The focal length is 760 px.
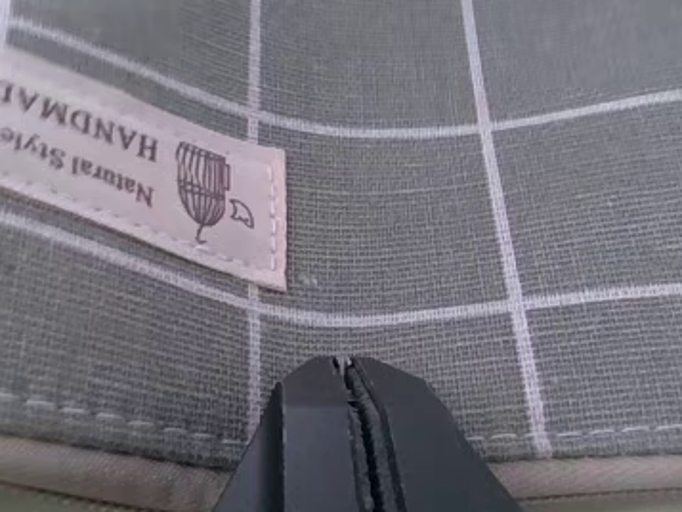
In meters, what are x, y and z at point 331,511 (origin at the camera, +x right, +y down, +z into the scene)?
(-0.001, 0.022, 0.064)

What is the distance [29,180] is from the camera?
9.2cm

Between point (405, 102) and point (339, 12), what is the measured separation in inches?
0.85

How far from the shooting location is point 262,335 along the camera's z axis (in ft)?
0.331

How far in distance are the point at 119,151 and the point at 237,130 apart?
21 millimetres

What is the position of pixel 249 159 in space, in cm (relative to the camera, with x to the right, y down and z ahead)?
(-1.4, -1.4, 11.4)

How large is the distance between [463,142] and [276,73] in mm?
32

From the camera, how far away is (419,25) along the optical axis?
137 millimetres

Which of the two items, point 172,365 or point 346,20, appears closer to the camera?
point 172,365

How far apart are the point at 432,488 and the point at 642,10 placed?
102mm

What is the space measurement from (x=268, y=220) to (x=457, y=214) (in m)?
0.028

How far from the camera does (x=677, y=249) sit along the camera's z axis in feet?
0.353

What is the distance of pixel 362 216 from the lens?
4.52 inches

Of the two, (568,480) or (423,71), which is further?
(423,71)

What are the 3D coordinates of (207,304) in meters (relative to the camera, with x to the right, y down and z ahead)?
(-0.018, 0.006, 0.099)

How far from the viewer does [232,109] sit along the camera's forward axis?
0.117 meters

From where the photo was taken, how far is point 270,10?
0.129m

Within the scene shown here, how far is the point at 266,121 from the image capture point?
0.119 meters

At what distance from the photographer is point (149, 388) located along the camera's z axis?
88mm

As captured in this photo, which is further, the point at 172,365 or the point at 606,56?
the point at 606,56
